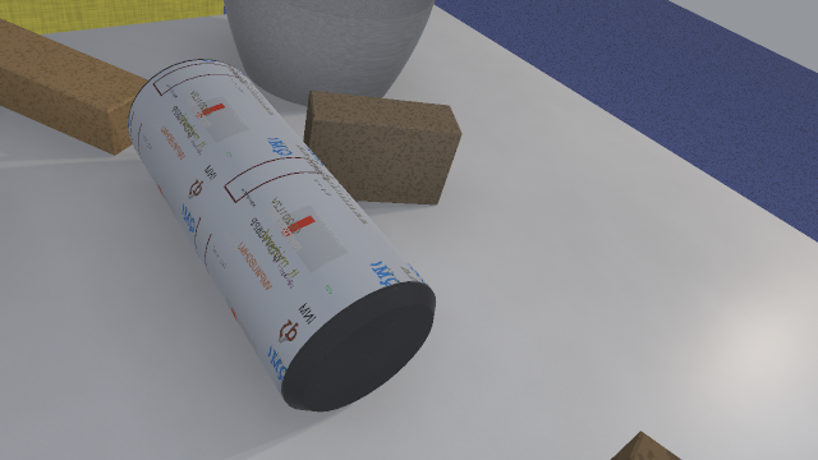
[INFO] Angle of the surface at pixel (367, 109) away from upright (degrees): 90
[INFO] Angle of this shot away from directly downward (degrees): 49
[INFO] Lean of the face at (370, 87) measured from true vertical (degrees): 18
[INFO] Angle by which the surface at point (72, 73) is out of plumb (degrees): 90
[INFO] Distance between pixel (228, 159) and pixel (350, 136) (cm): 6.4
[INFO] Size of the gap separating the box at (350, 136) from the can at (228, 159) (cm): 0.6
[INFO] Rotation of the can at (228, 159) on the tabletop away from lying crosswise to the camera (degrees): 53
